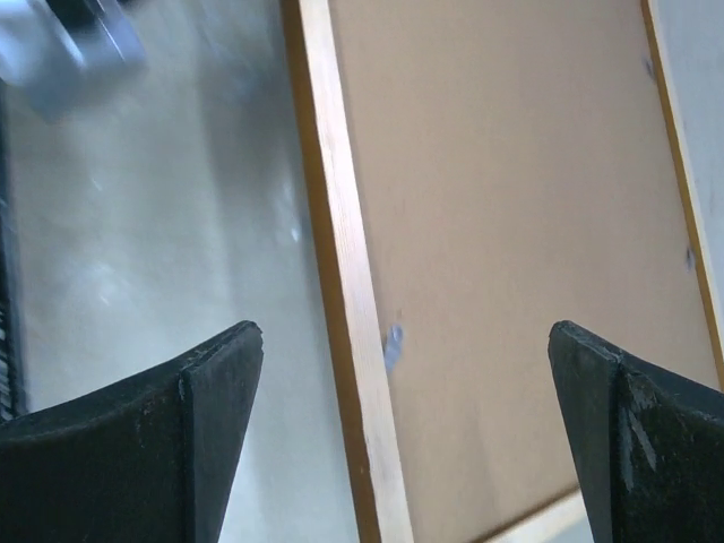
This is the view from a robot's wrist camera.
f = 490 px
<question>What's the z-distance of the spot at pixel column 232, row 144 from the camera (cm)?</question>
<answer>It's about 35.4 centimetres away.</answer>
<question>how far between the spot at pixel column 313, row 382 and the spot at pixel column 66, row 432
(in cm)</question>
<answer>That's roughly 27.4 centimetres.</answer>
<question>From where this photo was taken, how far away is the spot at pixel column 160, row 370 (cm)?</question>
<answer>Approximately 10.6 centimetres.</answer>
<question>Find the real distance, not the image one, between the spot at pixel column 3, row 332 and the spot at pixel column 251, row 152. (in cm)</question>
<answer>Close to 19.0 centimetres.</answer>
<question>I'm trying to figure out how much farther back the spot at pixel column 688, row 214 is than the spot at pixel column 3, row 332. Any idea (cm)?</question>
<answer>Just about 5.9 centimetres.</answer>
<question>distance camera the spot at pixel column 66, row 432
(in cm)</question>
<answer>Close to 7.0 centimetres.</answer>
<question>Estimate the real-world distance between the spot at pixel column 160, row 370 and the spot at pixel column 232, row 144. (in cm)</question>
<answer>They're about 27.5 centimetres apart.</answer>
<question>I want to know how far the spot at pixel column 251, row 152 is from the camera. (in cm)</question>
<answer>35.5 centimetres or so.</answer>
